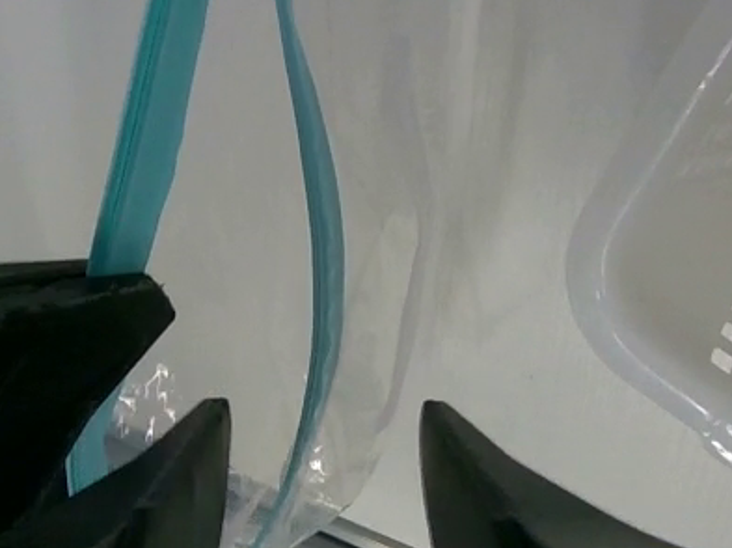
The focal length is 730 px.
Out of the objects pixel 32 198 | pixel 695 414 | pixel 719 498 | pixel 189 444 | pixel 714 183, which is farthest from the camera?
pixel 32 198

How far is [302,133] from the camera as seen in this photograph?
351 millimetres

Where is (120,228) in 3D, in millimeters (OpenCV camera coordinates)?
(-49, -9, 143)

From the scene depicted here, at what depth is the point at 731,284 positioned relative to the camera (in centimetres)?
23.1

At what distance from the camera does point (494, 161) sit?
0.315 metres

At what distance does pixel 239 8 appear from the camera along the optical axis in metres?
0.350

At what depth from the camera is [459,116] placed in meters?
0.316

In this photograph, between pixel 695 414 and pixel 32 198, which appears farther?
pixel 32 198

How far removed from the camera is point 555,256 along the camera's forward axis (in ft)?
1.033

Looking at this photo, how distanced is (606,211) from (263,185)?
0.217 metres

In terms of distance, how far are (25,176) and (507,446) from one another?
13.53 inches

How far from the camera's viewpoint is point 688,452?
314 millimetres

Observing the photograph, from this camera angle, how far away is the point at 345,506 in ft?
1.379

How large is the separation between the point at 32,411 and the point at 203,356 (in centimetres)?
31.1

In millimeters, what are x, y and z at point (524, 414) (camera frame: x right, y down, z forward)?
(75, 67, 346)

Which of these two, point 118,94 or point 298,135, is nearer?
point 298,135

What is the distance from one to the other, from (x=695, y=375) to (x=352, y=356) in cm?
20.8

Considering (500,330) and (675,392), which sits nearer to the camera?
(675,392)

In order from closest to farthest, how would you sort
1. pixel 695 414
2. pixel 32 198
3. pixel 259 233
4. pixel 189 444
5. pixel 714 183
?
pixel 189 444
pixel 695 414
pixel 714 183
pixel 259 233
pixel 32 198

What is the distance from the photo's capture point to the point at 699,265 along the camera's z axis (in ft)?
0.731

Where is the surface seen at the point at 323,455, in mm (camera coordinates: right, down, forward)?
(-25, 105, 416)

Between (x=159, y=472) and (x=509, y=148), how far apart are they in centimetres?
24.3

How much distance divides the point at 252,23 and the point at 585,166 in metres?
0.168
